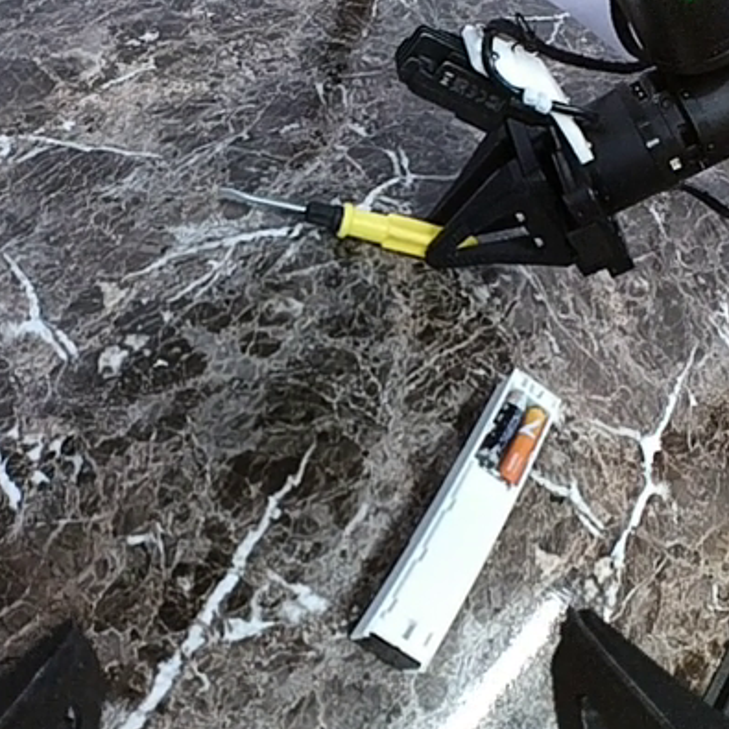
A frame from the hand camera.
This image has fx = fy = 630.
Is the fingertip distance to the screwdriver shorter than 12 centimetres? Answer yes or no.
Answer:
No
